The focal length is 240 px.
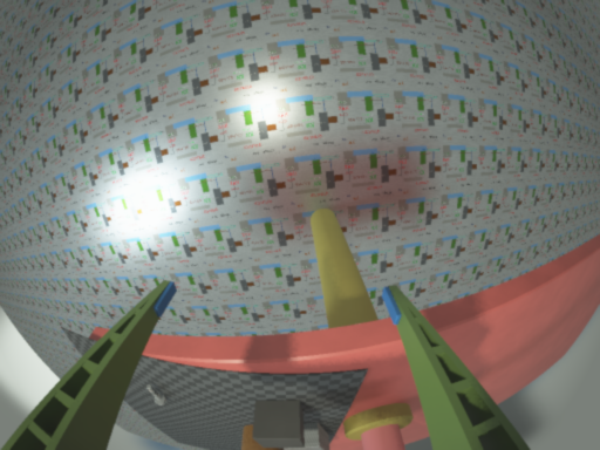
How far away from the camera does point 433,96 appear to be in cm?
63.7

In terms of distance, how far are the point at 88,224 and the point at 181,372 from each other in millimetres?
1083

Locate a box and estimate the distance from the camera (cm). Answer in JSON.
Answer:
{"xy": [314, 437], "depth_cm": 19.4}

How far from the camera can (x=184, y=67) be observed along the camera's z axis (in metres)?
0.578

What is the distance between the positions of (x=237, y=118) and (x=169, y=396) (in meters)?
0.709

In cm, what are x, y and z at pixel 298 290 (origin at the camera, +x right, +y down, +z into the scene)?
(-0.7, 26.5, 94.0)

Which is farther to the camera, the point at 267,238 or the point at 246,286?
the point at 246,286

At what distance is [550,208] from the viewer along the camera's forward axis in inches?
32.46

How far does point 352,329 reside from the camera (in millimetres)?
171

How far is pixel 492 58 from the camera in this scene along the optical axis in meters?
0.545

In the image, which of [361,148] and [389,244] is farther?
[389,244]

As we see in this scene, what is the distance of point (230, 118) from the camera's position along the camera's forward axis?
663 millimetres

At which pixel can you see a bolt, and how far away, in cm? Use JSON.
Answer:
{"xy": [158, 397], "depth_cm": 17.9}

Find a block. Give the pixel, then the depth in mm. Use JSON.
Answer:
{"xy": [279, 423], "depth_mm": 158}

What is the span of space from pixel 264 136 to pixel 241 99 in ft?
0.462

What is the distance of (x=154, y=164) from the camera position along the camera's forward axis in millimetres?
706

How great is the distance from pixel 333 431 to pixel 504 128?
1.148m

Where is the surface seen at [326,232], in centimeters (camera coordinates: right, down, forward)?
(7.1, 2.1, 63.3)

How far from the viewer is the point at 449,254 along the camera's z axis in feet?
2.962
